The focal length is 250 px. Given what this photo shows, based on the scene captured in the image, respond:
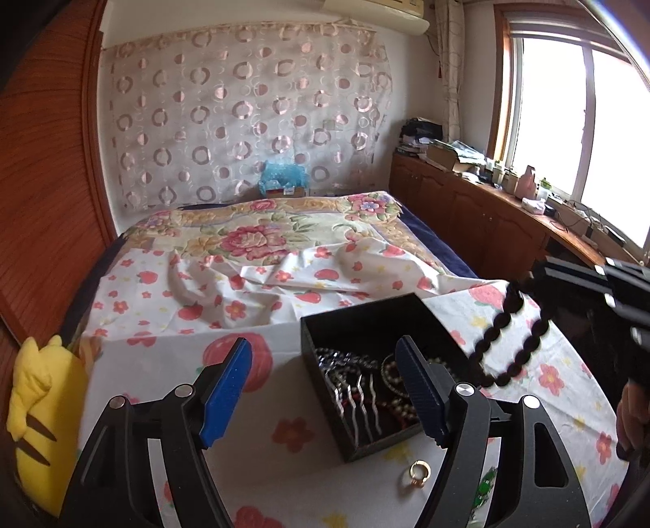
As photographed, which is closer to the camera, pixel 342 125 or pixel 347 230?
pixel 347 230

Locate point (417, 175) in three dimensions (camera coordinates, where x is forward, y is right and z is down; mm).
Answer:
(1792, 737, -805)

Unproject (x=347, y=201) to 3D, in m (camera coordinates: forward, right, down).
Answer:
(1.331, 0.127, -0.413)

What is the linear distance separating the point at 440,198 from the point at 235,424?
181.1 cm

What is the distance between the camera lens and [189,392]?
69 mm

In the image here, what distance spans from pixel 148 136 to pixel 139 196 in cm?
49.6

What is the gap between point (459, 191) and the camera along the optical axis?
1412 mm

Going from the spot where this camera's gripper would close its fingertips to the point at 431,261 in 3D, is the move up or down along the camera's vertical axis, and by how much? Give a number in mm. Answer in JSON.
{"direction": "up", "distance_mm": 94}

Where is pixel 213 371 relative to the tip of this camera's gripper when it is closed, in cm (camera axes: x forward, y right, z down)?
(-4.4, -4.4, 0.3)

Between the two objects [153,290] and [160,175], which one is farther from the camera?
[160,175]

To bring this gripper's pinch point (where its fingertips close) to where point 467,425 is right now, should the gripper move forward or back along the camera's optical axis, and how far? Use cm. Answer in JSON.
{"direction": "back", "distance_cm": 7.7}

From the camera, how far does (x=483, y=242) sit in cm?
129.6

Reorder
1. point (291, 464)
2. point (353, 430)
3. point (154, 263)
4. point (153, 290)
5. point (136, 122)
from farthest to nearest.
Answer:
point (136, 122), point (154, 263), point (153, 290), point (353, 430), point (291, 464)

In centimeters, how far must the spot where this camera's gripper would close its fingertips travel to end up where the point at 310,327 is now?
10.0

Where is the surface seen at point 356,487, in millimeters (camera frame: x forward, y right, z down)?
(146, 25, 170)

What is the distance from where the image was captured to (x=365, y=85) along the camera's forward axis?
5.105 ft

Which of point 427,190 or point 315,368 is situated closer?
point 315,368

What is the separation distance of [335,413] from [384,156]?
223.4 centimetres

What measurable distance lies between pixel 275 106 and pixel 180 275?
1.496 m

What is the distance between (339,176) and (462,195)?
102.0 centimetres

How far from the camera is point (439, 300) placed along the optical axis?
1.104 feet

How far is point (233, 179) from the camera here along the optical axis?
1.765 meters

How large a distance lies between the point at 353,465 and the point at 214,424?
0.517 feet

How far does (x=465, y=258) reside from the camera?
1.459m

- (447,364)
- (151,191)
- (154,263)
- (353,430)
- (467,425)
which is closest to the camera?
(467,425)

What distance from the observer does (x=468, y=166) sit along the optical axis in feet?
4.614

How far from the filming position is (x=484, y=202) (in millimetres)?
1237
